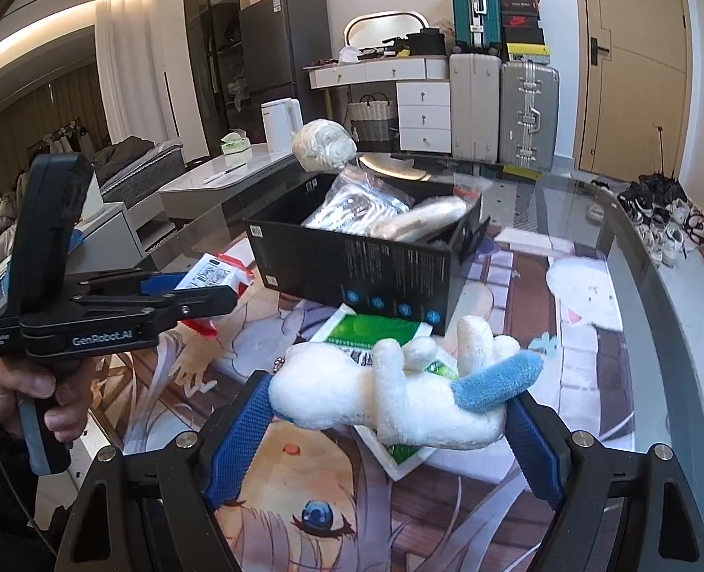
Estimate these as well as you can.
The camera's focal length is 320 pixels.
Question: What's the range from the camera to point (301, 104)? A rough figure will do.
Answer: 2.0 m

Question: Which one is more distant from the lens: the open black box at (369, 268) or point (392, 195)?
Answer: Point (392, 195)

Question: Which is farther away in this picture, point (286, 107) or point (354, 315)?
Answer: Point (286, 107)

